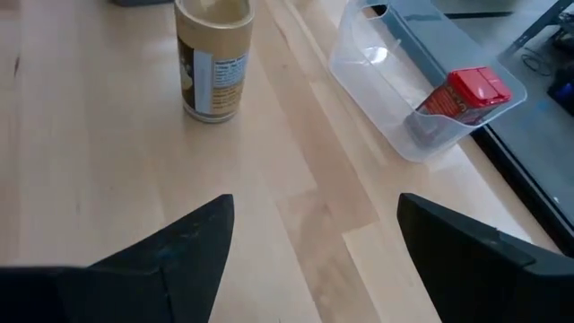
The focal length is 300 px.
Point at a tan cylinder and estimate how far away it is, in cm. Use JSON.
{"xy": [213, 21], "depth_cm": 22.0}
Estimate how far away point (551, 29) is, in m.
2.698
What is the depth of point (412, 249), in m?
0.098
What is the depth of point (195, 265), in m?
0.075
